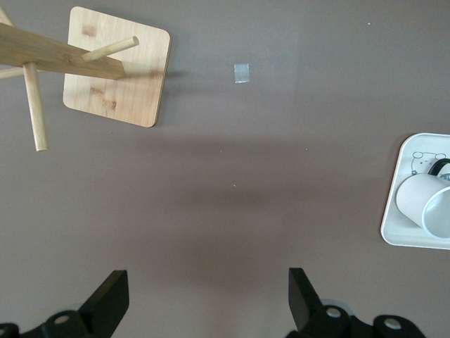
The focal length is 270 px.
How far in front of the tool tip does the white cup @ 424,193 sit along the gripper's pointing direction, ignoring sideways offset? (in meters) 0.276 m
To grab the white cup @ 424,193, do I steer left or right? right
